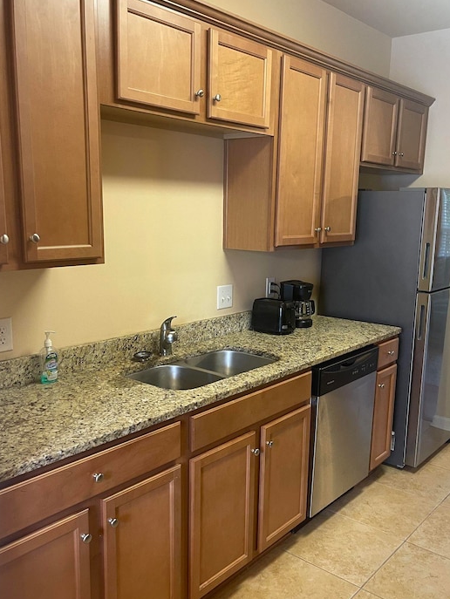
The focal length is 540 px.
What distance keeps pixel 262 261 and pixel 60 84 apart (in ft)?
5.56

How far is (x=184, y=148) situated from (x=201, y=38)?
546 millimetres

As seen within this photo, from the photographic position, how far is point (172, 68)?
205cm

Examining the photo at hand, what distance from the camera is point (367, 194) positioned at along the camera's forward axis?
3.28 m

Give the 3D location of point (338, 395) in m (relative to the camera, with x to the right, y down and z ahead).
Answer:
(0.57, 0.48, 2.67)

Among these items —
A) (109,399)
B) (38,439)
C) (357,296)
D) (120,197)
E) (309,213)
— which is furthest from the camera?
(357,296)

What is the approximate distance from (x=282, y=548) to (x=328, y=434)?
0.59 m

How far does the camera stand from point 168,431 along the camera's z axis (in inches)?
71.6

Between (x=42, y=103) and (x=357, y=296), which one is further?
(x=357, y=296)

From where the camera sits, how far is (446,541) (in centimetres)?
265

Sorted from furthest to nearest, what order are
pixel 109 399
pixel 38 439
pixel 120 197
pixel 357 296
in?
pixel 357 296, pixel 120 197, pixel 109 399, pixel 38 439

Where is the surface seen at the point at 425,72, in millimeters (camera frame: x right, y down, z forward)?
(1415, -1602, 3814)

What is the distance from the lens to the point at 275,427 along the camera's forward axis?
230 cm

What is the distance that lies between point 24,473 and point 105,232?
114 centimetres

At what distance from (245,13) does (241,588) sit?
2.76m

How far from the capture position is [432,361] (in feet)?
10.8

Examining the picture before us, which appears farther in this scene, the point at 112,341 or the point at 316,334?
the point at 316,334

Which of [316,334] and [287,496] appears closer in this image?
[287,496]

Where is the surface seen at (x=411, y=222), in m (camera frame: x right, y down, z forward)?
(1.08, -0.44, 3.11)

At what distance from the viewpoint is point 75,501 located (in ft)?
5.11

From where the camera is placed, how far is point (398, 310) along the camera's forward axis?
323cm

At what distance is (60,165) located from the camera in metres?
1.75

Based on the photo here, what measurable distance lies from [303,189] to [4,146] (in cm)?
161
